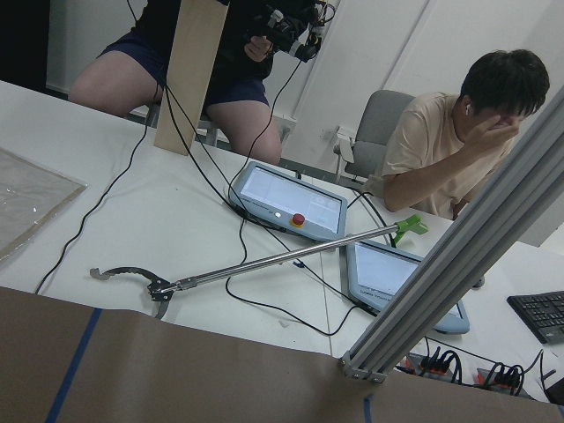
Find which of the surface at (455, 364) and the surface at (131, 398) lies farther from the camera. -> The surface at (455, 364)
What distance separates the surface at (206, 182) from the camera? -> 1042 mm
Estimate the camera's range to the surface at (249, 354). -> 588 mm
How far does the camera sit from the surface at (373, 341)? -> 570 mm
Farther one, the surface at (448, 147) or the surface at (391, 55)? -> The surface at (391, 55)
